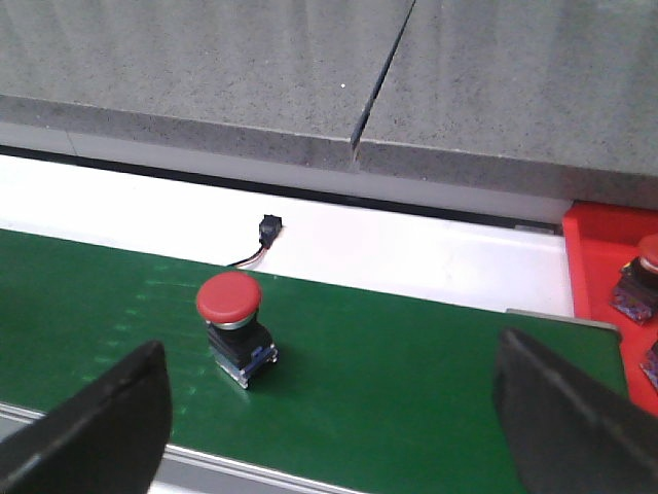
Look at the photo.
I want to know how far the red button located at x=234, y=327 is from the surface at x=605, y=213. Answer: 15.1 inches
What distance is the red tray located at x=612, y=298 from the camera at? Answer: 17.8 inches
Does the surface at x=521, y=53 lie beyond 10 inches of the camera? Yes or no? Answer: Yes
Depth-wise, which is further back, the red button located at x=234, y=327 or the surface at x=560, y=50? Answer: The surface at x=560, y=50
